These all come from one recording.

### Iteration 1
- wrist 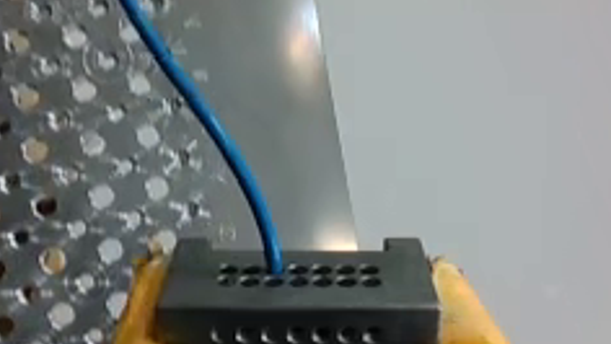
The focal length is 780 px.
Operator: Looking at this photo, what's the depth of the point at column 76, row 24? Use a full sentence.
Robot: From where the picture was taken, the point at column 76, row 24 is about 0.282 metres away.
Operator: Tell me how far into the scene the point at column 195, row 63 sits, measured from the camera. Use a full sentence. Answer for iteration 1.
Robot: The point at column 195, row 63 has a depth from the camera of 0.292 metres.

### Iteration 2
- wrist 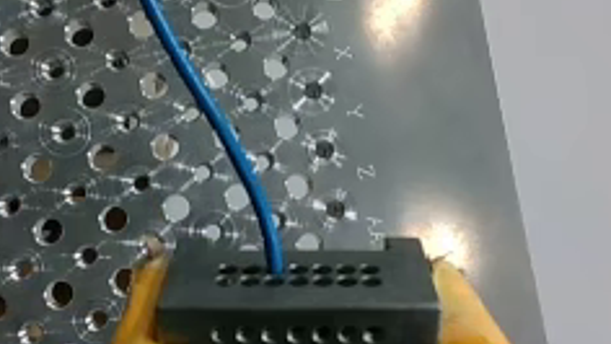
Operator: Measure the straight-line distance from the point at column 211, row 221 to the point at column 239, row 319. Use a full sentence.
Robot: The 3D distance between the point at column 211, row 221 and the point at column 239, row 319 comes to 0.143 metres.
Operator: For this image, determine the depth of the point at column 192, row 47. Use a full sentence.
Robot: The point at column 192, row 47 lies at roughly 0.251 metres from the camera.
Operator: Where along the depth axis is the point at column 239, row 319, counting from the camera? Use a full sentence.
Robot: The camera sees the point at column 239, row 319 at a depth of 0.106 metres.
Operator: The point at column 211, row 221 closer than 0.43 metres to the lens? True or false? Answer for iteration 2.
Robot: True
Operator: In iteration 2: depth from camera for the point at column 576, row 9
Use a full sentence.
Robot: The point at column 576, row 9 has a depth from the camera of 0.278 metres.

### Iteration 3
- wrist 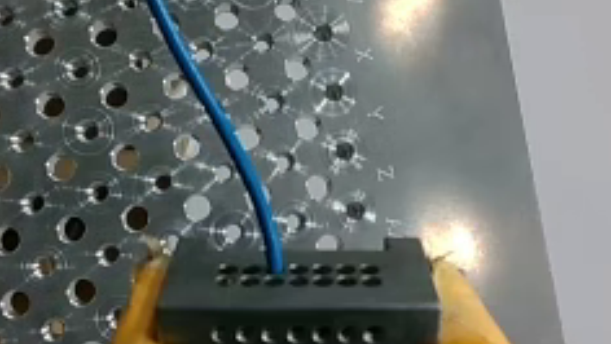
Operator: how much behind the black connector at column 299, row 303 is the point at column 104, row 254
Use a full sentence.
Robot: Compared with the black connector at column 299, row 303, the point at column 104, row 254 is farther from the lens by 0.136 metres.
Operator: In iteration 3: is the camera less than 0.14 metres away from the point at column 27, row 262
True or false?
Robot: False
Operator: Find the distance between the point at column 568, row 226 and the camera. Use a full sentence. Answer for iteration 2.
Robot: The photo places the point at column 568, row 226 at a depth of 0.274 metres.
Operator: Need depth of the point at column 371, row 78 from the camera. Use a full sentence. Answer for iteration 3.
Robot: The distance between the lens and the point at column 371, row 78 is 0.259 metres.
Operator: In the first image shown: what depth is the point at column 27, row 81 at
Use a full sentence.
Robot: The point at column 27, row 81 appears at a camera distance of 0.276 metres.
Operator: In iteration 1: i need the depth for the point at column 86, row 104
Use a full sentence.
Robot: The depth of the point at column 86, row 104 is 0.280 metres.
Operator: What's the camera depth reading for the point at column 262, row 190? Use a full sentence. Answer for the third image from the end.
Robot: Relative to the camera, the point at column 262, row 190 sits at a depth of 0.293 metres.
